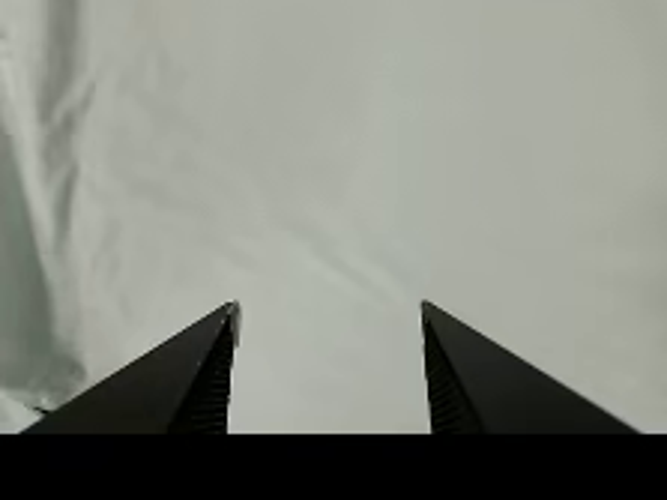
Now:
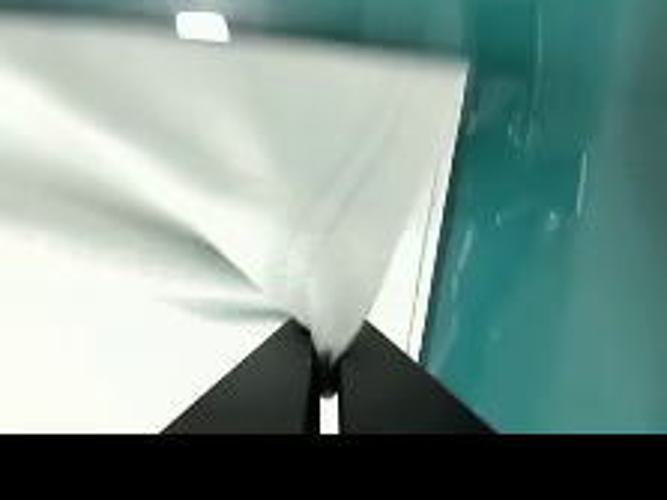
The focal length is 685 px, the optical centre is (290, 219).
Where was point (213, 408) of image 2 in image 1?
on the gripper
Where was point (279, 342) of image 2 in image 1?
on the gripper
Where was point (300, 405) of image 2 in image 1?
on the gripper
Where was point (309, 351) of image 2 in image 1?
on the gripper
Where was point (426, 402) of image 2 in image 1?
on the gripper
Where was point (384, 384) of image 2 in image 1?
on the gripper
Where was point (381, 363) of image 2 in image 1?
on the gripper
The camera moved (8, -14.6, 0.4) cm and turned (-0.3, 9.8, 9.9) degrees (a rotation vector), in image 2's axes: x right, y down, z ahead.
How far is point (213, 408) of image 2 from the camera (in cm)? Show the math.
Same point in image 1: it moves with the camera, so can't triangulate
Depth by eye ≈ 10.9 cm
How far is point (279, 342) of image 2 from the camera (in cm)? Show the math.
Same point in image 1: it moves with the camera, so can't triangulate
Depth by eye ≈ 14.0 cm
